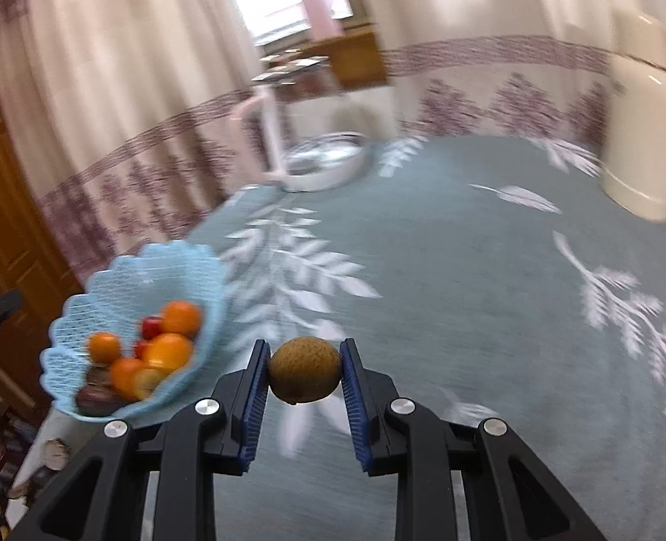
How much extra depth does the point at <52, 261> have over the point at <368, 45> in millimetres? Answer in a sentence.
Along the optical axis, the point at <52, 261> is offset behind the point at <368, 45> by 719 mm.

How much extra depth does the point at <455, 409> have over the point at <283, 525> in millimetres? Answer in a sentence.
Along the optical axis, the point at <455, 409> is offset behind the point at <283, 525> by 37 mm.

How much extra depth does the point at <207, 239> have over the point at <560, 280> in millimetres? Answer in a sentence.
Along the optical axis, the point at <207, 239> is offset behind the point at <560, 280> by 197 mm.

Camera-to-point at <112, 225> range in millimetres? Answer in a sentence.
In this image, the depth of the point at <112, 225> is roughly 1033 mm.

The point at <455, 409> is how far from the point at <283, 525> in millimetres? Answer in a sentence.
The actual distance between the point at <283, 525> and the point at <455, 409> is close to 124 mm.

